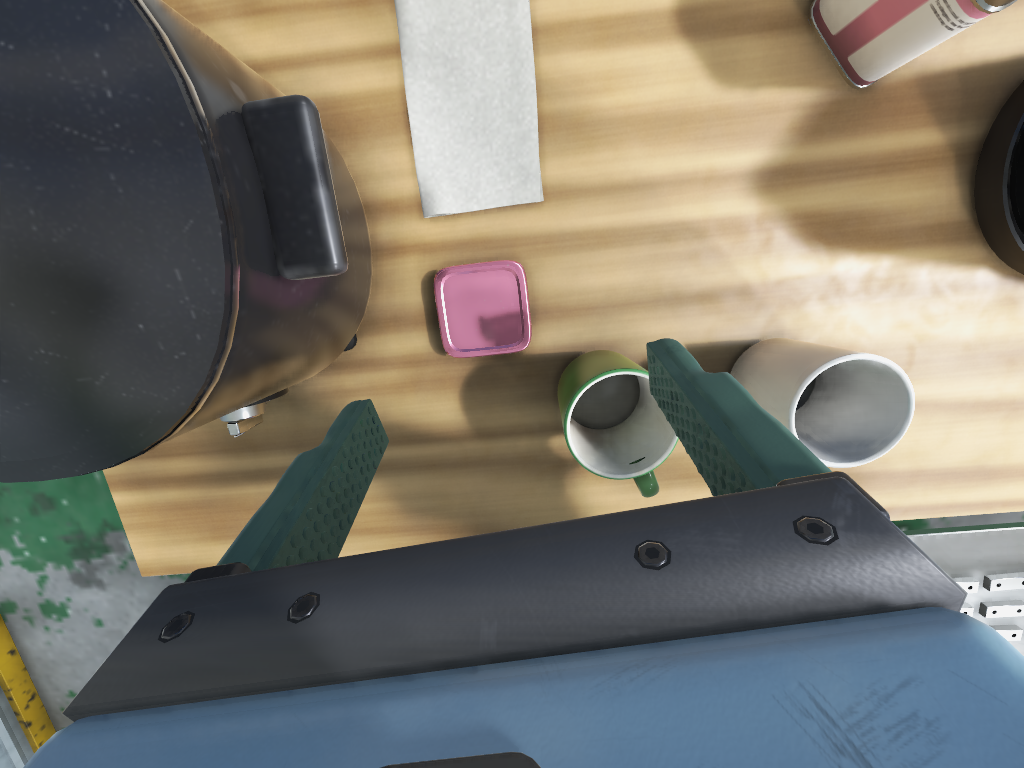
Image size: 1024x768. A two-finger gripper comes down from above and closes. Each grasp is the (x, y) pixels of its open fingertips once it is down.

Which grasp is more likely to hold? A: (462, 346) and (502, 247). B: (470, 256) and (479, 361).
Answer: B

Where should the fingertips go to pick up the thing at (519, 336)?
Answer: [[432, 315], [536, 303]]

